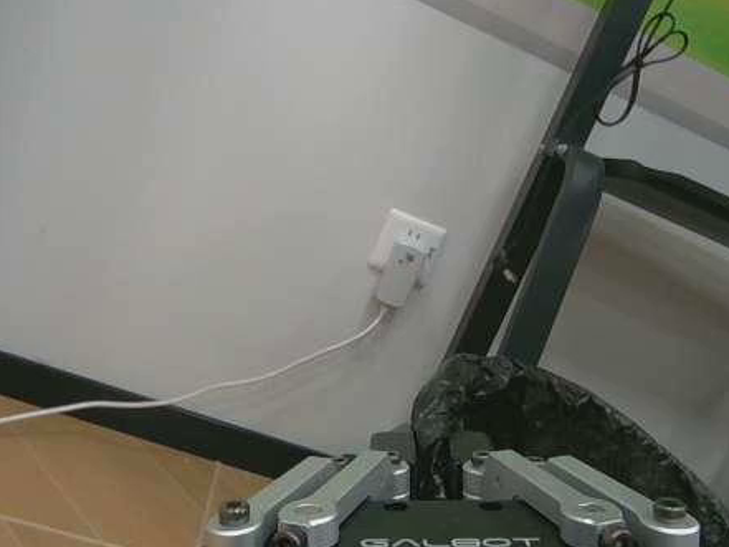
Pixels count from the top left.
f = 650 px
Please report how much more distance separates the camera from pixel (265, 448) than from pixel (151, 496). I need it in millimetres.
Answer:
130
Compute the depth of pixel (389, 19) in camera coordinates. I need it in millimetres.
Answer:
834
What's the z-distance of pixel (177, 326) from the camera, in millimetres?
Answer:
904
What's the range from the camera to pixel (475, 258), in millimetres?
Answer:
913
